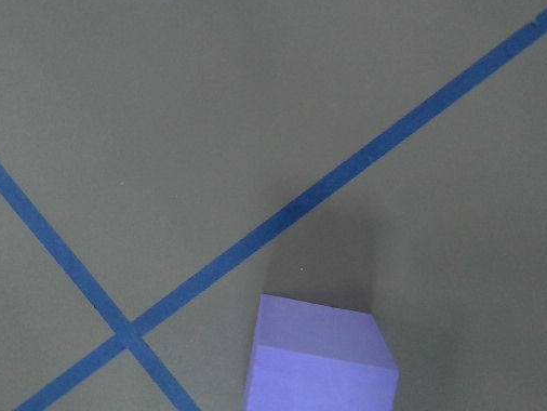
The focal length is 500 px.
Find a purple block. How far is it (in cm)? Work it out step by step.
Position in the image: (320, 357)
Endpoints: (252, 352), (398, 374)
Span in pixels = √((398 − 252)² + (374 − 352)²) = 148 px
True span ≈ 6.1 cm
Depth = focal length × true span ÷ span in pixels = 500 × 6.1 ÷ 148 = 20.6 cm
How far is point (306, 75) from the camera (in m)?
0.260
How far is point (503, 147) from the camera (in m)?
0.263
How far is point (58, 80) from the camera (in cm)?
26.1
